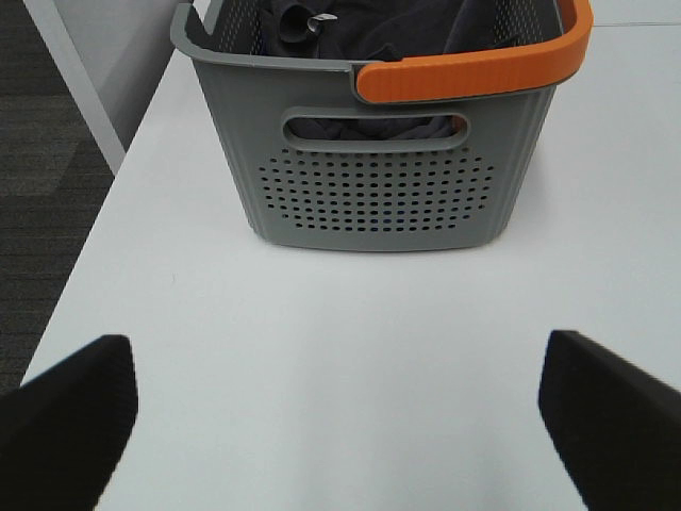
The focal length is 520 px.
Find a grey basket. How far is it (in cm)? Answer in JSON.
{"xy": [431, 194], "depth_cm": 38.8}
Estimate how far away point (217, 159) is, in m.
0.54
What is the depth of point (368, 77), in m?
0.30
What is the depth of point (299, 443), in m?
0.35
